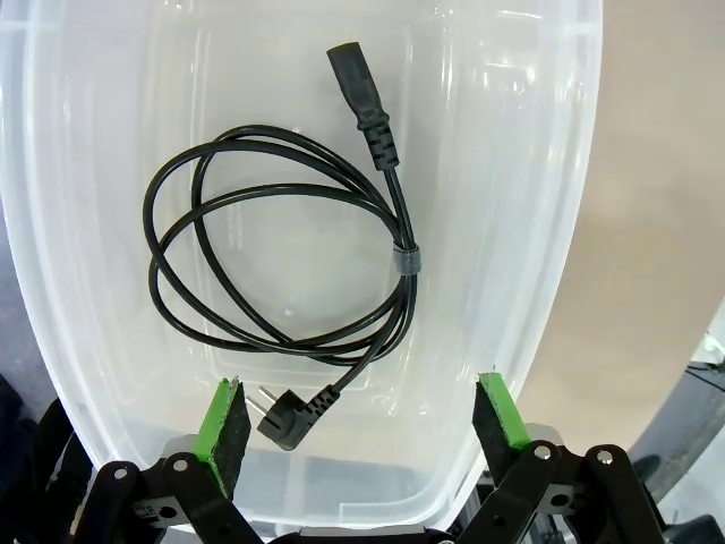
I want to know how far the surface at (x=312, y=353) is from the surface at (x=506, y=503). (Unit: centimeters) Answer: 18.8
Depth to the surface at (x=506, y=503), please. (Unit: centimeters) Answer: 7.8
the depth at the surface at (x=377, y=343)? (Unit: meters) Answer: 0.241
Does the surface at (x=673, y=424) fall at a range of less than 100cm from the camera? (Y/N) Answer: N
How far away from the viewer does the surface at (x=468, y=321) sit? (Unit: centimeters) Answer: 28.3
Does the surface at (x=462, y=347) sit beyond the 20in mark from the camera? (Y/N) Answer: N
